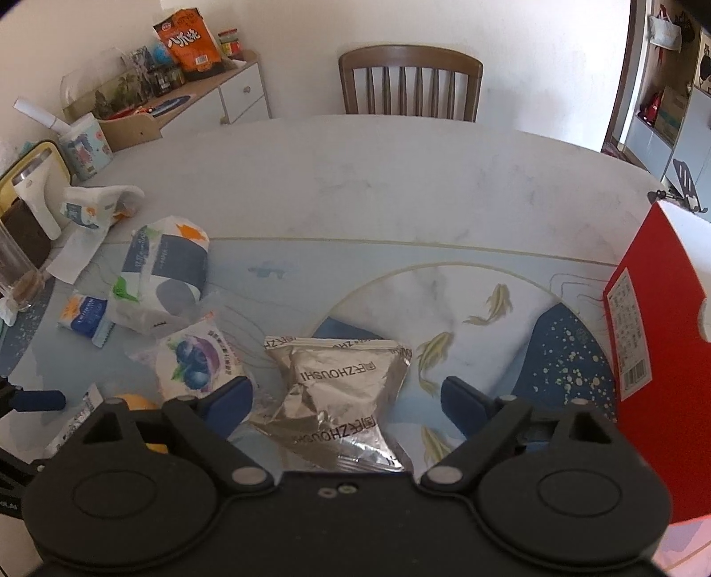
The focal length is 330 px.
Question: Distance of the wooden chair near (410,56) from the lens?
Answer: 32.0 in.

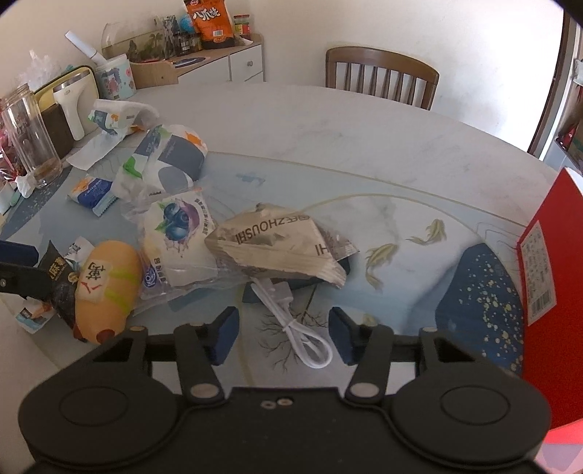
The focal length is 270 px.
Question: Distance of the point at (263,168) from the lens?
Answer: 11.6 in.

